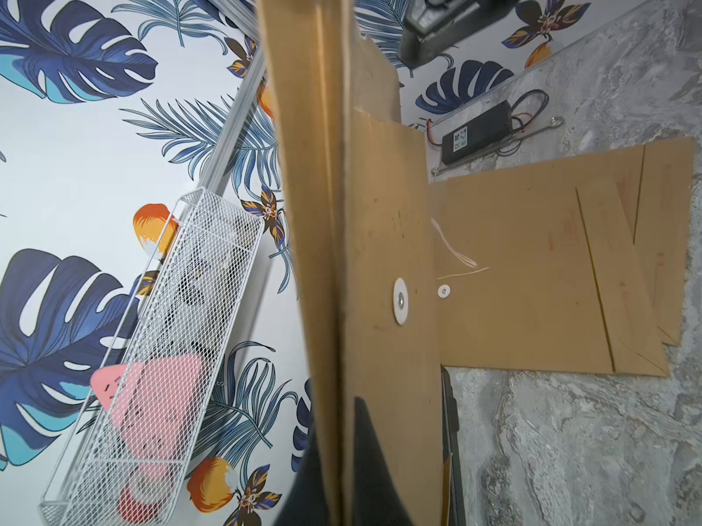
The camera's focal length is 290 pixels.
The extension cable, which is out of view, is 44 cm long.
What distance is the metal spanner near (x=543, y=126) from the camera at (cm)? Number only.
51.0
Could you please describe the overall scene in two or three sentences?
Brown paper envelopes are in view, one held upright close to the camera and another lying on a grey marble-patterned surface near a small black box with wires and a metal tool. To the left, a white wire mesh basket holds a pink item. The backdrop is white with a tropical pattern of blue leaves and orange details.
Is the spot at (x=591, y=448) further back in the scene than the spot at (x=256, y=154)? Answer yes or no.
no
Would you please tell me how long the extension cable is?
44 cm
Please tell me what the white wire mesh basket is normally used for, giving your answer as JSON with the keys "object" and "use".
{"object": "white wire mesh basket", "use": "storing and organising small items"}
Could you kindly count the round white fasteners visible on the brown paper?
Two fasteners
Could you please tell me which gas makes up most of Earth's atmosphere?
Nitrogen makes up most of Earth's atmosphere.
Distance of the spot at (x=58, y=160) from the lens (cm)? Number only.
39.4
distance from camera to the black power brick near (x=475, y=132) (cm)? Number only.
58.9
